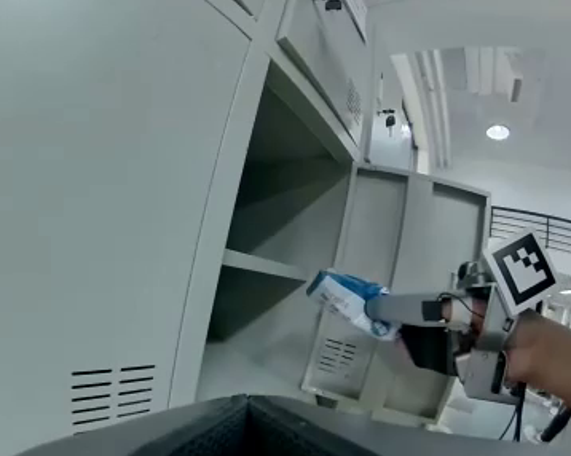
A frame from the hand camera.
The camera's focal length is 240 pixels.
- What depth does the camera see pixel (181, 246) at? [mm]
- ~177 mm
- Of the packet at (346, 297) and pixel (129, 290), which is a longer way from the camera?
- the packet at (346, 297)
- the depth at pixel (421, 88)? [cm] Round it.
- ~417 cm
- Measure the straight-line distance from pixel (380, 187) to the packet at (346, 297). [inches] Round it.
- ~10 in
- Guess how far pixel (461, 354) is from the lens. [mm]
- ~199 mm
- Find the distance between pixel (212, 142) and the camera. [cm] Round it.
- ~20 cm
